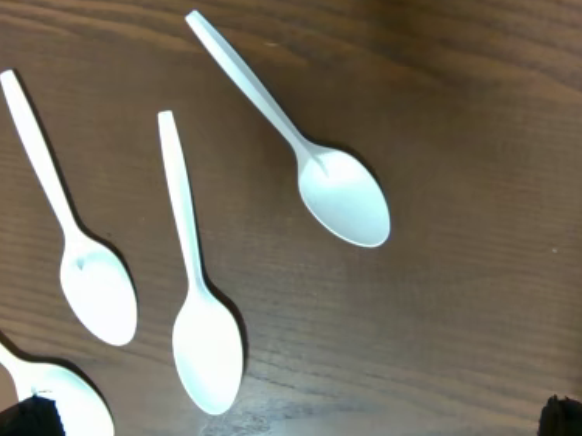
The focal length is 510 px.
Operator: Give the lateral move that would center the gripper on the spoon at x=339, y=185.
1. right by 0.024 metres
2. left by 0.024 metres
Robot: 1
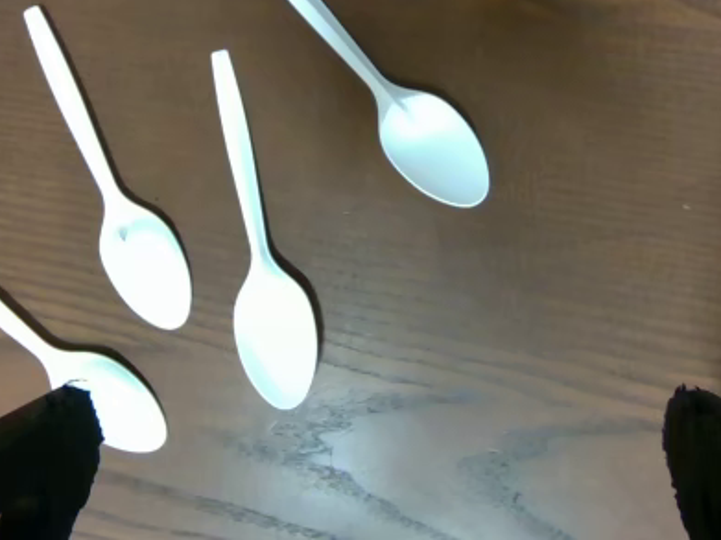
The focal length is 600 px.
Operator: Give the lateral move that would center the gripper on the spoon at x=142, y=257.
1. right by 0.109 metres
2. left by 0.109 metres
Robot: 2
